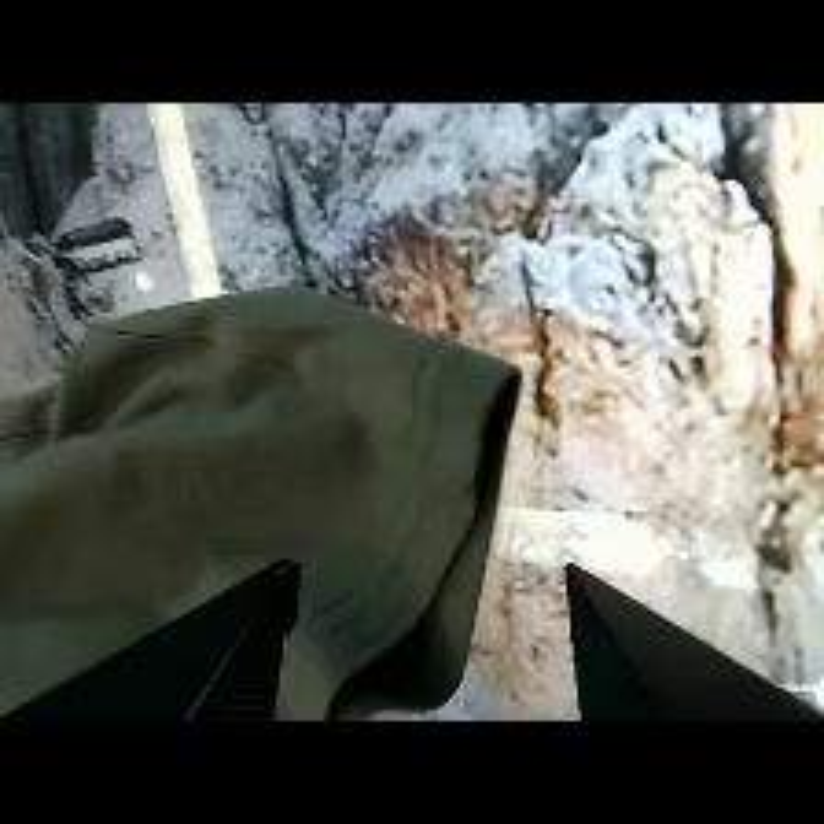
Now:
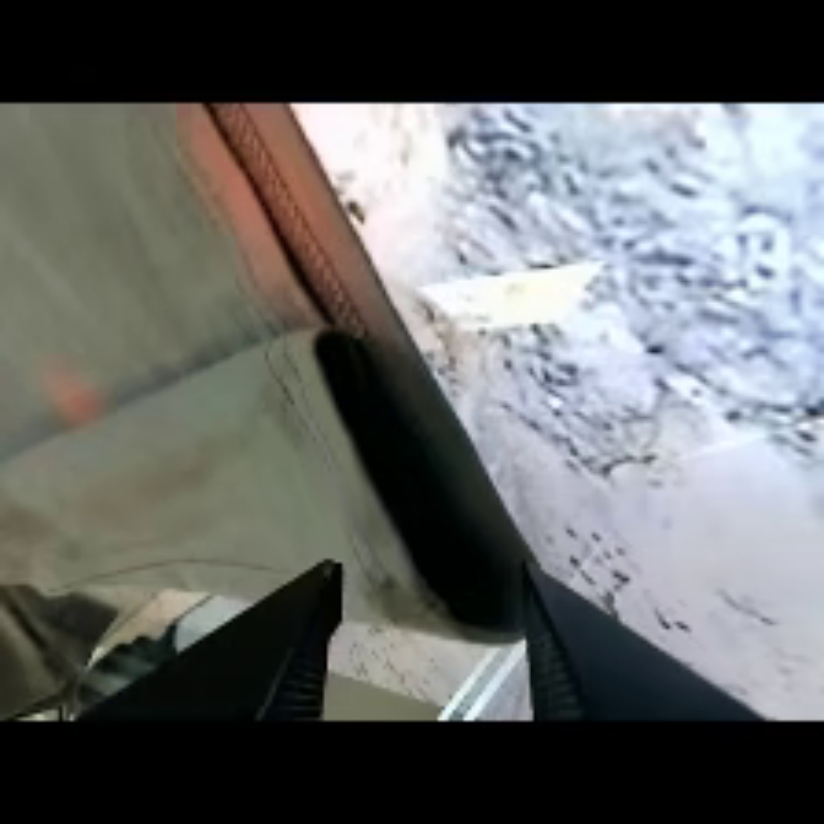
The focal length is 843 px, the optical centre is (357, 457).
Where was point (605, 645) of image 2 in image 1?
on the gripper
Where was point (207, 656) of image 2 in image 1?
on the gripper
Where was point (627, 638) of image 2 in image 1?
on the gripper
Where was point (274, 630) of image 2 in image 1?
on the gripper
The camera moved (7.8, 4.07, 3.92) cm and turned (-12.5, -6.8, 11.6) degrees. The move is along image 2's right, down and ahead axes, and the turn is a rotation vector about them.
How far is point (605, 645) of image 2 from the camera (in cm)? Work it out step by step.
Match in image 1: it moves with the camera, so can't triangulate
Depth by eye: about 12.5 cm
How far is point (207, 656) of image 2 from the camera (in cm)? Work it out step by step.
Match in image 1: it moves with the camera, so can't triangulate
Depth by eye: about 12.1 cm
